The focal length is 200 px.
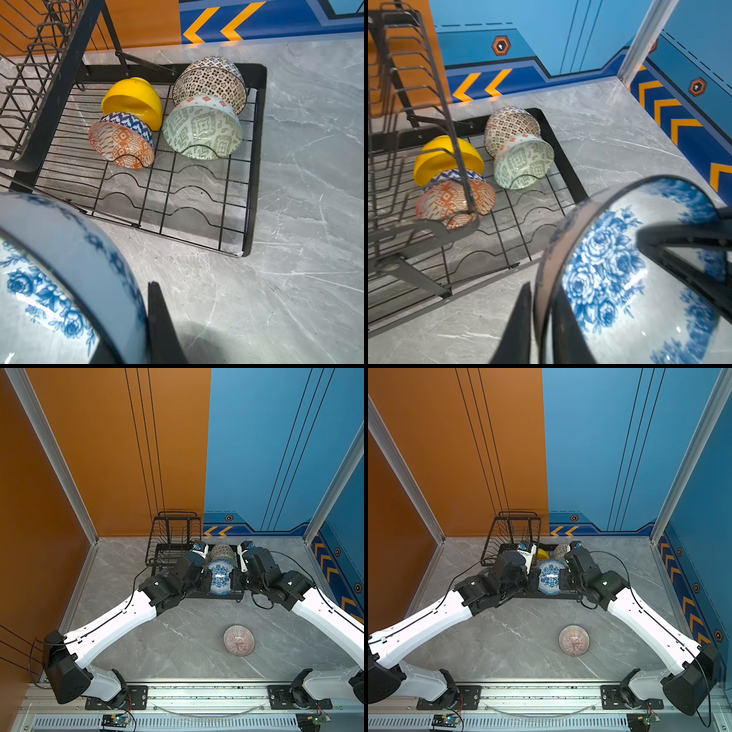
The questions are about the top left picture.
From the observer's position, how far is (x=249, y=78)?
1.252 ft

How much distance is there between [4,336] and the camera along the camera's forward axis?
0.097m

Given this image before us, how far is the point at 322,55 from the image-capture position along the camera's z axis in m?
0.434

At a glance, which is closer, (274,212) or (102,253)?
(102,253)

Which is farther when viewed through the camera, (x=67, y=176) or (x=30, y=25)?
(x=30, y=25)

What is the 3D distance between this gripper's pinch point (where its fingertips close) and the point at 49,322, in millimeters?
62

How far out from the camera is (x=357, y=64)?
1.384 feet

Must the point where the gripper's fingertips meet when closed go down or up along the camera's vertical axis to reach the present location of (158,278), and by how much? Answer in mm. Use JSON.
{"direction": "down", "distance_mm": 97}

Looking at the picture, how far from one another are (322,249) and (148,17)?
0.526 m

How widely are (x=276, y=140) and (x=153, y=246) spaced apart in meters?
0.271

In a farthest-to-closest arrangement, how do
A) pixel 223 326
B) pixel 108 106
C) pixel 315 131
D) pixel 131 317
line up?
pixel 315 131, pixel 108 106, pixel 223 326, pixel 131 317

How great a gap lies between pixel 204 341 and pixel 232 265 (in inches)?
4.22

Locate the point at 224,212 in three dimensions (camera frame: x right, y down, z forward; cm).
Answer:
(6.3, 4.5, 34.5)

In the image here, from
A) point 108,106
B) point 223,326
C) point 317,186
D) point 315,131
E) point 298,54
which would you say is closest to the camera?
point 223,326

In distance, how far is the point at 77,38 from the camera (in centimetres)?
16.6

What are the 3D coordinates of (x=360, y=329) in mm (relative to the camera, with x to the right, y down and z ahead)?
(214, 170, 308)

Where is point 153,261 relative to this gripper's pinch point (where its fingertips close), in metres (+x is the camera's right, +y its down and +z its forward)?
(-0.030, 0.076, 0.246)

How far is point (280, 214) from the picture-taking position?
35.3 cm

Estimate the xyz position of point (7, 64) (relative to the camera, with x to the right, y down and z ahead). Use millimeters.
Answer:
(-529, -337, 522)

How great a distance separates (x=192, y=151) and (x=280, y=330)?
270 millimetres

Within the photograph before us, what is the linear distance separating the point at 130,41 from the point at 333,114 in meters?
0.457

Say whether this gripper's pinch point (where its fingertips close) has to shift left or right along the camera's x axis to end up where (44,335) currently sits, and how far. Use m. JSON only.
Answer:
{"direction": "left", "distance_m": 0.057}

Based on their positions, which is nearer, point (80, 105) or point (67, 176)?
point (67, 176)

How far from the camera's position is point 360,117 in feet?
1.284

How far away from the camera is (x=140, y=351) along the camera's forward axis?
0.198ft

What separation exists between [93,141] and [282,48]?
1.349 ft

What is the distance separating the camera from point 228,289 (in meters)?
0.325
